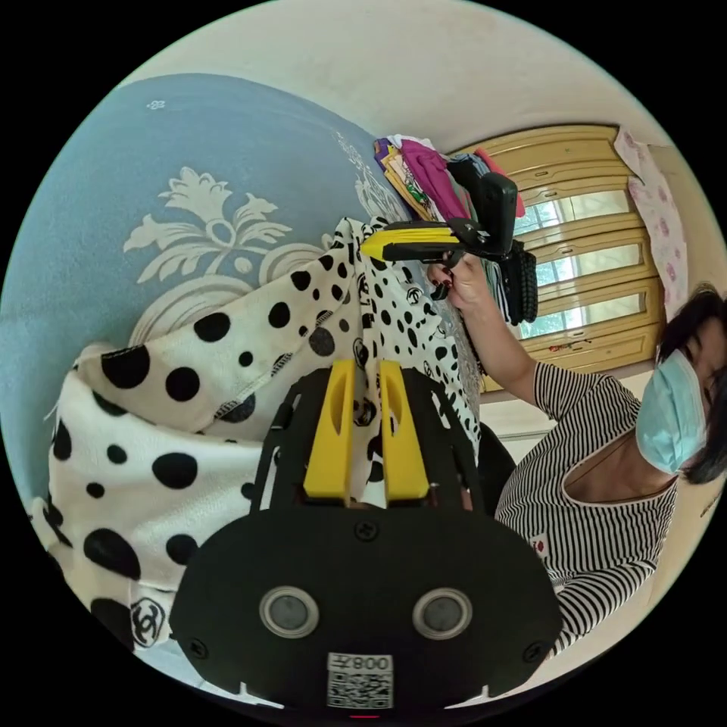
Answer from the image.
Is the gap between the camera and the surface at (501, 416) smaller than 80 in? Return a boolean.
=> false
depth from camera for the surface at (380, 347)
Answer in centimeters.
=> 37.2 cm
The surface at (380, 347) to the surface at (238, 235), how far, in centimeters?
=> 27.6 cm
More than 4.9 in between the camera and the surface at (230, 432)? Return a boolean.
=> true
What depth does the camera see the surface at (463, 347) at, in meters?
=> 0.897 m
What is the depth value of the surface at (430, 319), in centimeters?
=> 54.4 cm
